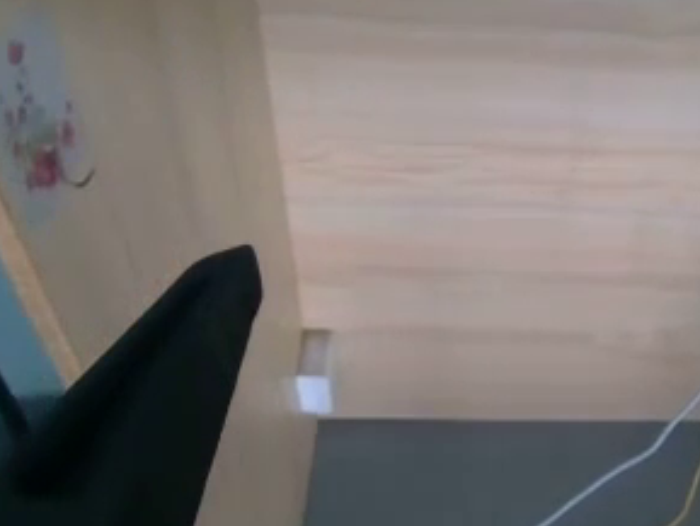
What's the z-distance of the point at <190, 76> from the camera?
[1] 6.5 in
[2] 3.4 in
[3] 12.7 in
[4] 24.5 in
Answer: 4
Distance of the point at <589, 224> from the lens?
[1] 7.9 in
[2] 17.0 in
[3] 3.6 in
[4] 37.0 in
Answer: 4
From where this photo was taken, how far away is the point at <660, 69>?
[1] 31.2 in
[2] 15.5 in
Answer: 1
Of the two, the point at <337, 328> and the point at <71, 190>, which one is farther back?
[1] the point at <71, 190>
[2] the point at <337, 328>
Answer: 2
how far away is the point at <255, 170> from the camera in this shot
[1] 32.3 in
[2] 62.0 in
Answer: 1
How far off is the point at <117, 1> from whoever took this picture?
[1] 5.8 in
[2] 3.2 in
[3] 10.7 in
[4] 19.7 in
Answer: 4
